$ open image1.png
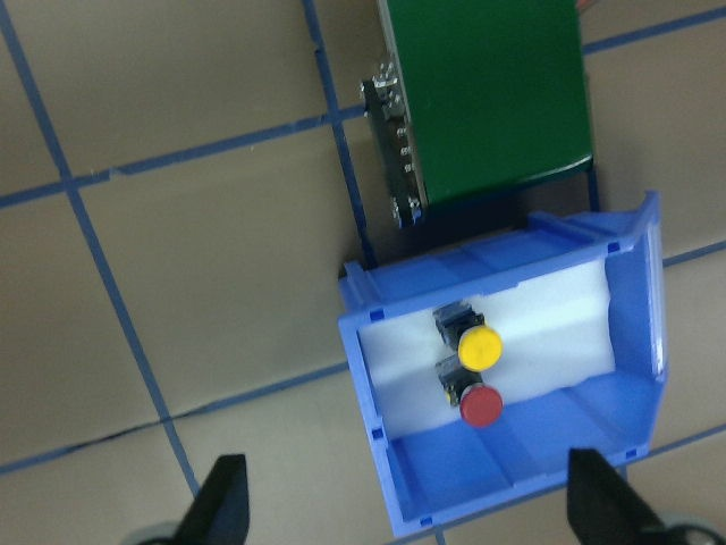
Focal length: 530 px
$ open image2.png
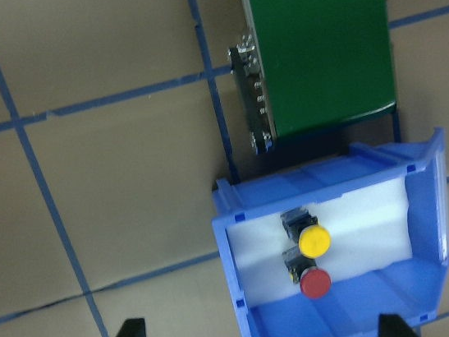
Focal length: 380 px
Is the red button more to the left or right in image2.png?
right
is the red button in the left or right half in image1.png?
right
